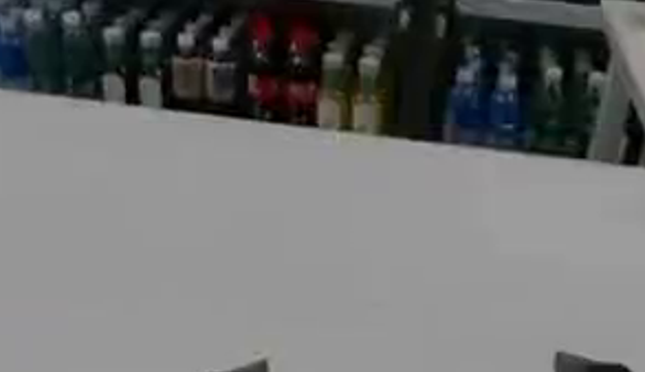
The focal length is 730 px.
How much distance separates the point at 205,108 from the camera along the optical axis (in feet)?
4.883

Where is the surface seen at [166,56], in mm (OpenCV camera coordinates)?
(-299, -250, 1470)

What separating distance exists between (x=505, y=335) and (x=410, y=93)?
3.089 feet

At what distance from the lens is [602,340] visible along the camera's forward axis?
411 millimetres

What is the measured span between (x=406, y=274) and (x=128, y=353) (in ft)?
0.567

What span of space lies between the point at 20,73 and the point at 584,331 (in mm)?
1364

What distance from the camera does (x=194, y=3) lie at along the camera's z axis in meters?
1.616

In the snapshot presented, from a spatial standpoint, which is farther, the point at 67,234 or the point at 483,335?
the point at 67,234

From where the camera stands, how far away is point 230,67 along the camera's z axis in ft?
4.694

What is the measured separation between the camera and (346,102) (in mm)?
1423

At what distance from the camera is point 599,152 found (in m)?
1.155

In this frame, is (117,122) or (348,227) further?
(117,122)

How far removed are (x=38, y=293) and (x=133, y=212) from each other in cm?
9.7

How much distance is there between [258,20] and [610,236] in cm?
104.9

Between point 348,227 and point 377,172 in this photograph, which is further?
point 377,172

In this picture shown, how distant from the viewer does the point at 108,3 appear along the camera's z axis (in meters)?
1.571

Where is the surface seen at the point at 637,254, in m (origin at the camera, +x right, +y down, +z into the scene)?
(0.221, 0.048, 0.489)

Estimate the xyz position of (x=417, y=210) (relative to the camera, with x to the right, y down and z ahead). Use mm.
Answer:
(70, 18, 527)

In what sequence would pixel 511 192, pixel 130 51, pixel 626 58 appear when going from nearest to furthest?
pixel 511 192, pixel 626 58, pixel 130 51

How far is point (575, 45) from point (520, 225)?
1041mm

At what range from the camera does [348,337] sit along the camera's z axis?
40.8cm

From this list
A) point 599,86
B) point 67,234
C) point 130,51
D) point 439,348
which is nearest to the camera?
point 439,348

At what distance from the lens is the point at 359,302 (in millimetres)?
436
